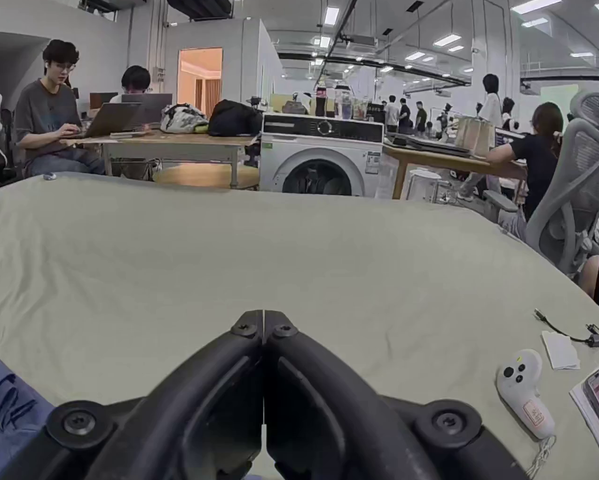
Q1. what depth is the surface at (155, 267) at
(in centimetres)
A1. 43.5 cm

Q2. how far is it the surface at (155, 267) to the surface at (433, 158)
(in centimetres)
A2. 125.2 cm

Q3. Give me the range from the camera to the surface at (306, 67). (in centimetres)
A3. 664.0 cm

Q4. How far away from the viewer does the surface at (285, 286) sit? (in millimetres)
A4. 446 mm

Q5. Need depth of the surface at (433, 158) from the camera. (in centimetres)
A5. 116.8 cm

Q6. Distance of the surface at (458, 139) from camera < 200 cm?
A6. yep

